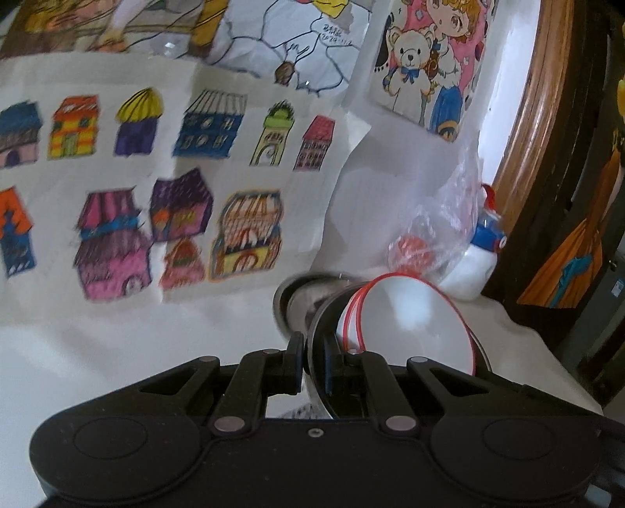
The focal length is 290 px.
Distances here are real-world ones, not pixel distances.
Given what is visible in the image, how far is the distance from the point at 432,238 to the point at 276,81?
0.312 meters

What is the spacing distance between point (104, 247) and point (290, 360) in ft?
0.693

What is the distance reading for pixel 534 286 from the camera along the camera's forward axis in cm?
72.2

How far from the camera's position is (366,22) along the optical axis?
0.727 feet

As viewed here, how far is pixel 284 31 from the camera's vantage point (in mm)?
191

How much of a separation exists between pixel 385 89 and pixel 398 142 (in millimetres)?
84

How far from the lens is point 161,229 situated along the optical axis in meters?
0.235

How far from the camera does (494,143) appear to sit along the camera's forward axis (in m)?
0.456

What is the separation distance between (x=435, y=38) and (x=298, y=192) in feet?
0.973

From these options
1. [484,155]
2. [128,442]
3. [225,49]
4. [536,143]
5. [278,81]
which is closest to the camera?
[128,442]

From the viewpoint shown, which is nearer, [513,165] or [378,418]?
[378,418]

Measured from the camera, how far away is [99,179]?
0.576ft

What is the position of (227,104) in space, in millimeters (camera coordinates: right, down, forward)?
(-73, -139, 209)

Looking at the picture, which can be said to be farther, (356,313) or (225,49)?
(225,49)

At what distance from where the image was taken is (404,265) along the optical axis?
432 millimetres

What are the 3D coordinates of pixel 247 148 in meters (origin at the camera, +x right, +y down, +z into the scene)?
(-0.062, -0.110, 0.246)

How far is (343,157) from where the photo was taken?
12.47 inches

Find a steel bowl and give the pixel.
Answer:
[316,324]
